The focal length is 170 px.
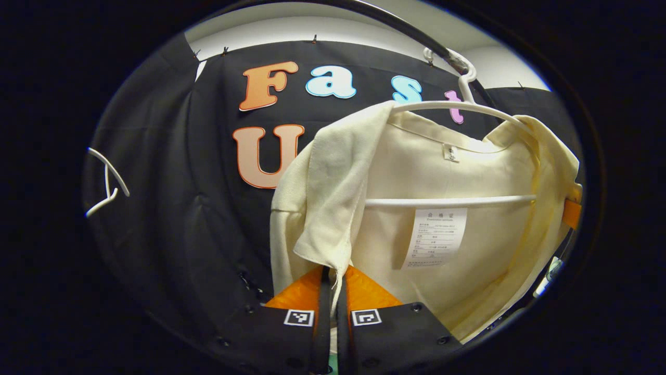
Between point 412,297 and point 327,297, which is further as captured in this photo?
point 412,297

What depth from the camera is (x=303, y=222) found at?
0.465 feet

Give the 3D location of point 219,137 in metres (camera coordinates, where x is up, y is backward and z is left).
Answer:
(0.310, -0.687, 0.601)

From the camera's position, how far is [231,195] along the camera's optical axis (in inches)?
30.40

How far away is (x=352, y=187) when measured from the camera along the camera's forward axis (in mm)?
112

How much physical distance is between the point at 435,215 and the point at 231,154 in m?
0.870

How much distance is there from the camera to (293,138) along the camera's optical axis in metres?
0.717

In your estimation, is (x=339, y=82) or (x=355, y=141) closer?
(x=355, y=141)

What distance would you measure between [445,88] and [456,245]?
1.260 meters

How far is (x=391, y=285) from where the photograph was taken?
0.150 m

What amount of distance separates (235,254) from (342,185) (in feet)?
3.423

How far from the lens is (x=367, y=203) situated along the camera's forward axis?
0.479 feet

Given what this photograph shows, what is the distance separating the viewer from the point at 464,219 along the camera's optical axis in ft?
0.395

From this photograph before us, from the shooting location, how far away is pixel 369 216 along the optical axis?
14.9 cm

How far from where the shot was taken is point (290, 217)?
0.138m

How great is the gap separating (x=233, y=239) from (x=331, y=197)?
96.9 cm

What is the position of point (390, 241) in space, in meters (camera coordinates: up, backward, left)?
(-0.058, -0.148, -0.056)

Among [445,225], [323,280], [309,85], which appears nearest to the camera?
[323,280]

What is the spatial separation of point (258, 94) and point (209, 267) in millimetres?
1071

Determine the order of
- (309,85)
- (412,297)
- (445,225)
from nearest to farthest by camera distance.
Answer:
(445,225) < (412,297) < (309,85)

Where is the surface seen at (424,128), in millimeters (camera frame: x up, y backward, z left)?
(68, -134, -89)

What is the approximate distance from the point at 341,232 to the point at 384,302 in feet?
0.207

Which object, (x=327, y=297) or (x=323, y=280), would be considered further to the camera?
(x=323, y=280)
